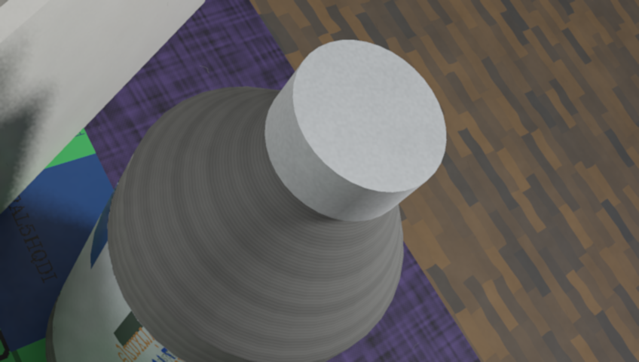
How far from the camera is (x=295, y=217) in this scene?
0.502 ft

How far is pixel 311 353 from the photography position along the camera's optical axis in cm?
17.2

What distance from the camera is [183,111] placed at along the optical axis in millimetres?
179

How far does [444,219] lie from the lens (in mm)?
1152

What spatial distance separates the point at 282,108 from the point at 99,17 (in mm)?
88

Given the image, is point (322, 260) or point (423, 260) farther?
point (423, 260)

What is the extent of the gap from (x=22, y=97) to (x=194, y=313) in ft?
0.245

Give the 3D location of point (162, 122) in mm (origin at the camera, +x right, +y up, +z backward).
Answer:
(-34, 12, -180)

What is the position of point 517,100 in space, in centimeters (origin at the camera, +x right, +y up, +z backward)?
(30.9, 12.5, -131.3)

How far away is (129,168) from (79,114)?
4.19 inches

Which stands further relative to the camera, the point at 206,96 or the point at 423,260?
the point at 423,260

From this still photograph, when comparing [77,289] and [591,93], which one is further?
[591,93]

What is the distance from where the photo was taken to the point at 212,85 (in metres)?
0.324

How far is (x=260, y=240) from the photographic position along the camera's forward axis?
15.6 centimetres

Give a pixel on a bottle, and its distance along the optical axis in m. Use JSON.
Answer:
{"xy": [257, 220], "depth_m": 0.155}

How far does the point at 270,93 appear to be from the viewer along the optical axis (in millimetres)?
172

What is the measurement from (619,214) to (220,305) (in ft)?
4.064

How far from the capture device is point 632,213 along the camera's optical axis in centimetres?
131.5
